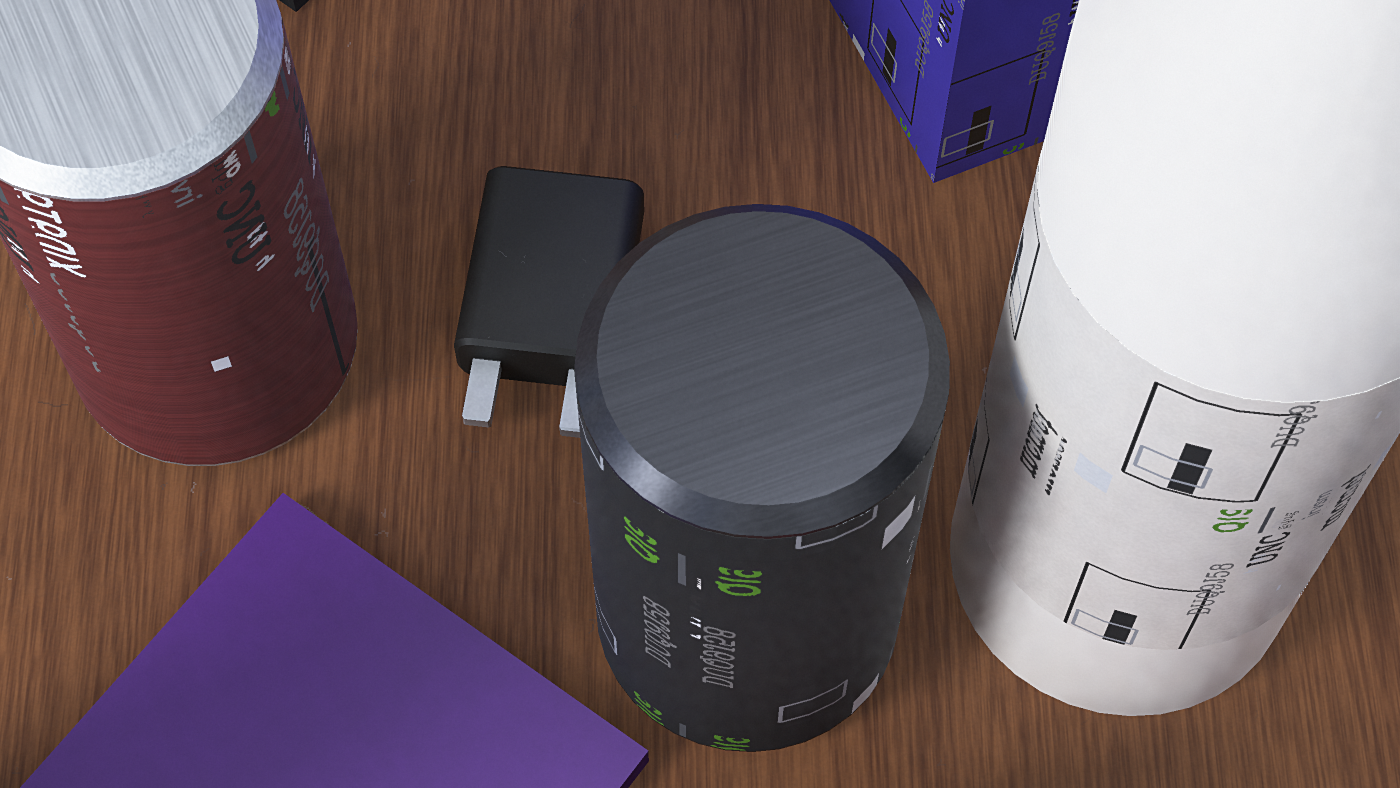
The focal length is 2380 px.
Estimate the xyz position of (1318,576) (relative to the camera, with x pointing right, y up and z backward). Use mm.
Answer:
(137, -40, -529)

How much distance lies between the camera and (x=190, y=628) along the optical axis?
0.51 meters

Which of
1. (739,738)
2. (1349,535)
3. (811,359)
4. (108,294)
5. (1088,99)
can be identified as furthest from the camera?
(1349,535)

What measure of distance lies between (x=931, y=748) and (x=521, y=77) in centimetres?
19.6

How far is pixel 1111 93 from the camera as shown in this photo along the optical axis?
1.162 ft

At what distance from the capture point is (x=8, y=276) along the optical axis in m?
0.56

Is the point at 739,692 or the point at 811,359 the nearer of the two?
the point at 811,359

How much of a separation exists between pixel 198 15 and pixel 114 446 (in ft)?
0.43

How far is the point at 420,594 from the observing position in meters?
0.52

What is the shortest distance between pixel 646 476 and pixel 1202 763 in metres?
0.17

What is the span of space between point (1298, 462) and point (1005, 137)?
185 millimetres

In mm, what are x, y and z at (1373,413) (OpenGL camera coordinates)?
(111, -3, -392)

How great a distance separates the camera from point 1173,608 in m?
0.46

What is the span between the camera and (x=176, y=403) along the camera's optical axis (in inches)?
19.98

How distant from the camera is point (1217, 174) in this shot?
0.34 m

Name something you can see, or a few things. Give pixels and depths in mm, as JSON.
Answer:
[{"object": "can", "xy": [756, 468], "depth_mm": 405}]

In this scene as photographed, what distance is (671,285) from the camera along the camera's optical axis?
0.42m

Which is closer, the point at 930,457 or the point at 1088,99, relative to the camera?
the point at 1088,99
